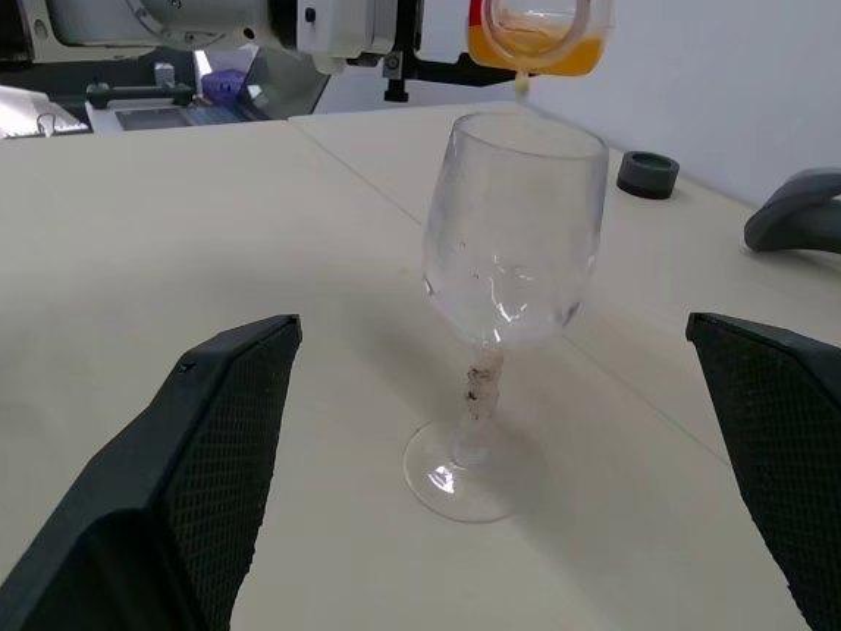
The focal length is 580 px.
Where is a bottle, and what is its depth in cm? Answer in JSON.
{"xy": [540, 40], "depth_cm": 22.0}
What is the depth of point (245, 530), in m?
0.08
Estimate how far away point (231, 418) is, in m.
0.07
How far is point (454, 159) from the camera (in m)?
0.19
